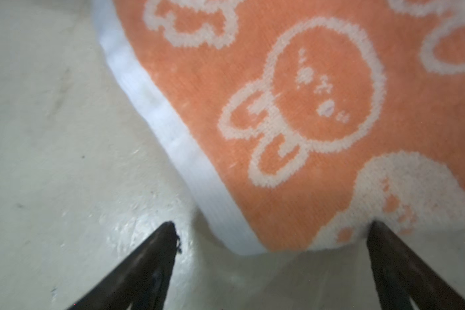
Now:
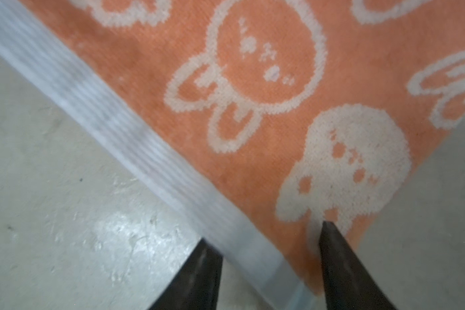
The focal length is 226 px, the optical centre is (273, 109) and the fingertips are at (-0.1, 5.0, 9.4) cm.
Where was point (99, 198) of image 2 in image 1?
[101, 172]
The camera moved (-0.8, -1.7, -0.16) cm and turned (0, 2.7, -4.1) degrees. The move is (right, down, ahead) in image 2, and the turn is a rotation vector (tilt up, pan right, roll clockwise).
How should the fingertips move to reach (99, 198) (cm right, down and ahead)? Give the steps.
Same point in image 1: (101, 172)
Lens distortion: small
Corrected for the turn = (101, 172) rotated by (0, -2.7, 4.1) degrees = (79, 161)
Shift in y = 161 - 198 = -37 px
Pixels from centre = 161 - 109 = 52 px
Depth = (focal length × move down - pixels from centre × move ahead) / shift = (226 × (-1.7) - 52 × (-0.16)) / (-37) = (-384.2 - (-8.32)) / (-37) = -375.88 / (-37) = 10.2 cm
Right of the camera ≈ -7.8 cm
Down from the camera ≈ 3.7 cm
From the fingertips = (right, down, depth) - fingertips = (-7.8, 3.7, 10.2) - (-0.1, 5.0, 9.4) = (-7.7, -1.3, 0.8) cm
If I closed now, would that point be between the fingertips? no
